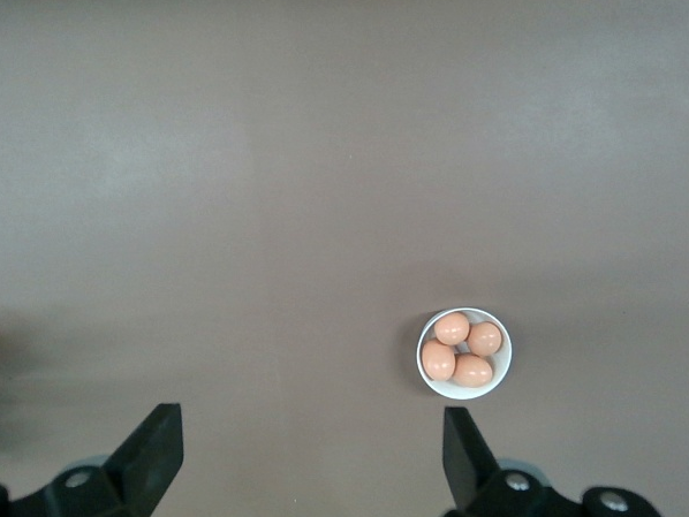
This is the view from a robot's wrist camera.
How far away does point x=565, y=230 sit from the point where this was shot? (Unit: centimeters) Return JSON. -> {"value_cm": 57.3}
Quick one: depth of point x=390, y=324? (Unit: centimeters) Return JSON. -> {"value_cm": 59.1}
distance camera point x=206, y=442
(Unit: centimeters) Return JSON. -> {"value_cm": 61.6}
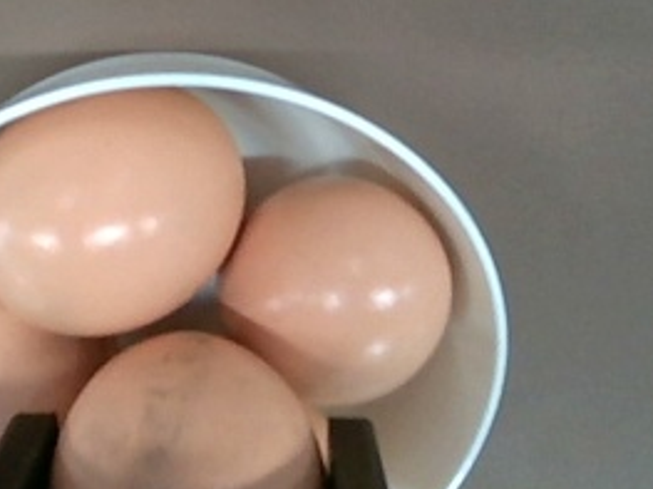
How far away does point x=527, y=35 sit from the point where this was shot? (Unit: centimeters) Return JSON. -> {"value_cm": 19.5}
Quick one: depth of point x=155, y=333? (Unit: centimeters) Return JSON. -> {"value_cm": 17.6}
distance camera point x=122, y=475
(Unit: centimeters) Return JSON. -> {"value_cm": 13.9}
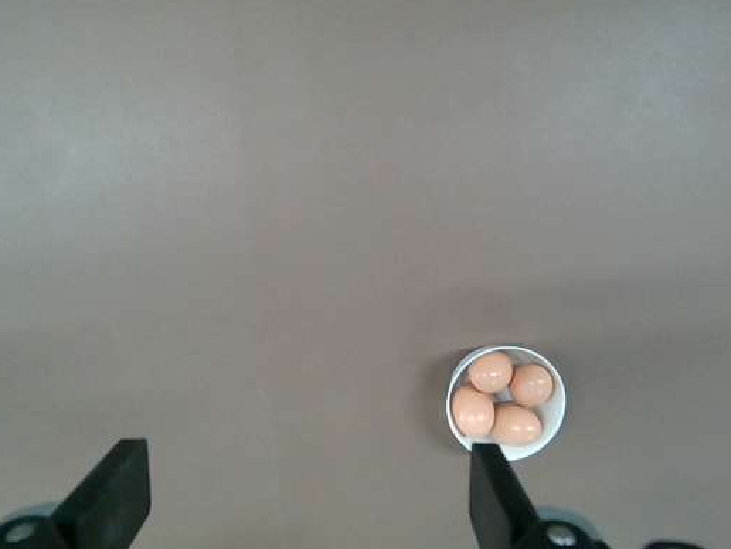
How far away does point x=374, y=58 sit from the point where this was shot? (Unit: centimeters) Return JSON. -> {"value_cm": 53.6}
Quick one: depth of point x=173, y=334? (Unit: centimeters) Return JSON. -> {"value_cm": 57.4}
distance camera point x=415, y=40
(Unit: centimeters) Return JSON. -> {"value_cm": 53.4}
